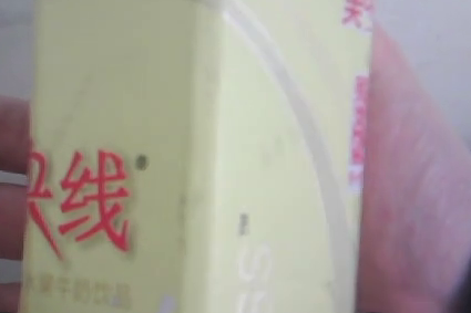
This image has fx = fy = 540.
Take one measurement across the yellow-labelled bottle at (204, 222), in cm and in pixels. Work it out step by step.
Real size ≈ 5.6 cm
Edges: (28, 215), (358, 229)
Apparent size = √((358 - 28)² + (229 - 215)²) = 330 px
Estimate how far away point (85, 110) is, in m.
0.08
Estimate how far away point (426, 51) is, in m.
0.21
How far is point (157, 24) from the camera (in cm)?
7.8
